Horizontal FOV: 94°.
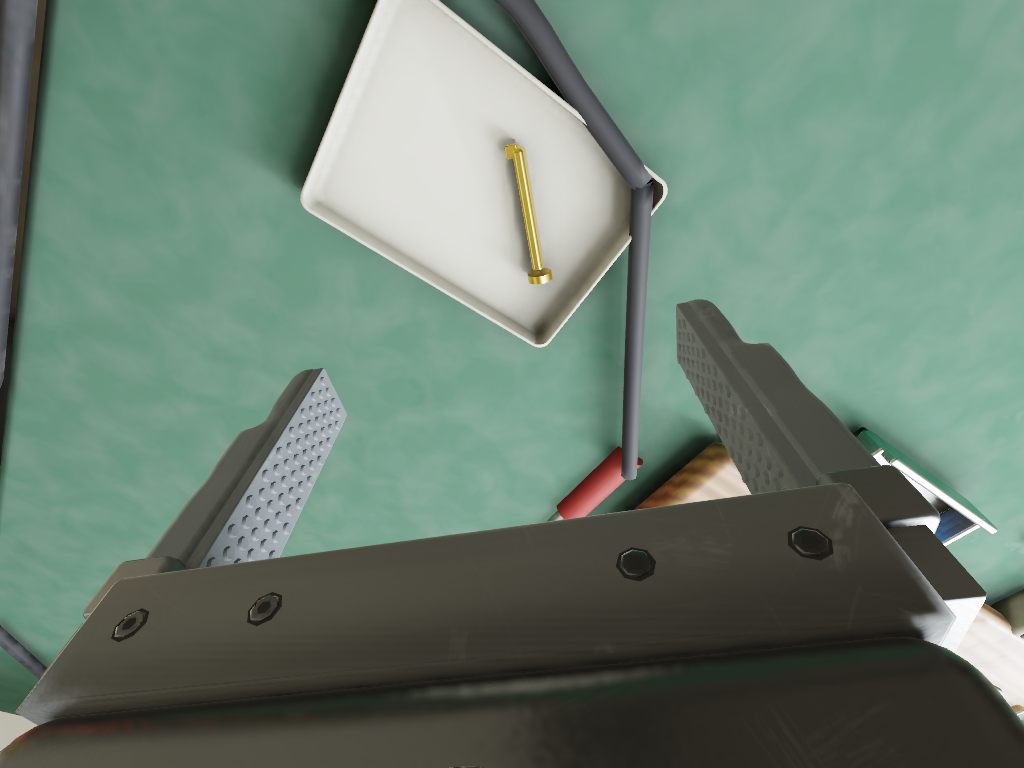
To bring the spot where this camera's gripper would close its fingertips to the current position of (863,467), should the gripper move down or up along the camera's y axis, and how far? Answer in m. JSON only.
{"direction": "down", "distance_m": 0.021}

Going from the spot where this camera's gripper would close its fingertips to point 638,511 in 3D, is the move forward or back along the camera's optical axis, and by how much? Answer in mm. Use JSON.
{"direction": "back", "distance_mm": 87}

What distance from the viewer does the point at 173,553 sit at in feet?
0.32

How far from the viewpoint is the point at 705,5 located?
30.6 centimetres

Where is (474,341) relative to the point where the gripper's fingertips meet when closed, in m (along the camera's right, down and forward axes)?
(-0.030, -0.032, 0.286)

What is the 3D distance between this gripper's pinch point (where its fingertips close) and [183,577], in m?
0.10

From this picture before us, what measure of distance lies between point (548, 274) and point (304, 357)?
0.795ft

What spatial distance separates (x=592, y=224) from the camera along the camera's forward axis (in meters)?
0.38

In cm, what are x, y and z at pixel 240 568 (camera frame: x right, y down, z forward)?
(-4.1, 2.8, 7.3)

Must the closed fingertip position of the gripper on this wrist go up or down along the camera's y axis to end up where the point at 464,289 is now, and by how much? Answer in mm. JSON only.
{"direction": "up", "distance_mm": 73}

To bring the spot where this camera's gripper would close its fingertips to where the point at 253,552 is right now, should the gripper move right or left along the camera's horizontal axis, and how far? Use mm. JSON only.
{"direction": "left", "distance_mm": 54}

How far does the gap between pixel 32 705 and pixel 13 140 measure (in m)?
0.45

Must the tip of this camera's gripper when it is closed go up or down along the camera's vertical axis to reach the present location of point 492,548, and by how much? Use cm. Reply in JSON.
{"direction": "down", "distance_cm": 3.0}

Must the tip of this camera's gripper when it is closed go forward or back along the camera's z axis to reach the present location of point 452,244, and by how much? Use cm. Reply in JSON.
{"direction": "forward", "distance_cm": 23.3}

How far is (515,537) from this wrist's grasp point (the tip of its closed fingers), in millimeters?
92

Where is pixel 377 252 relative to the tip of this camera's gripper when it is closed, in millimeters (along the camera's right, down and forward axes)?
(-99, -94, 214)

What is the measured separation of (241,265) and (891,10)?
498 mm

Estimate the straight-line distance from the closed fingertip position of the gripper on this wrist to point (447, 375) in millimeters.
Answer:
312

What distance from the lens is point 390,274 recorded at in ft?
1.33

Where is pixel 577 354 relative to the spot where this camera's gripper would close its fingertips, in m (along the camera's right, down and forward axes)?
(0.065, -0.021, 0.293)
